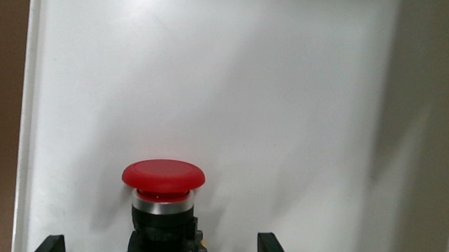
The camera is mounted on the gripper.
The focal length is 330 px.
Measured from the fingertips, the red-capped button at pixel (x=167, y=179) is 4.0 centimetres away.
